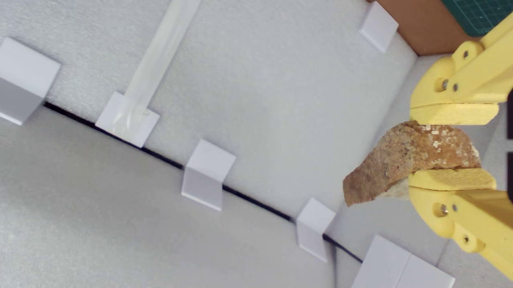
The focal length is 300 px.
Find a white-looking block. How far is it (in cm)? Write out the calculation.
Pixel: (378, 28)
Edges: (365, 14), (392, 39)
Apparent size = sqrt((392 - 365)^2 + (39 - 14)^2) = 37 px
Actual size: about 7.2 cm
Depth = focal length * actual size / apparent size = 300 * 7.2 / 37 = 58.4 cm
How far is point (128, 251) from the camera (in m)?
0.35
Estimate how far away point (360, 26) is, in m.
0.54
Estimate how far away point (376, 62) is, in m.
0.57
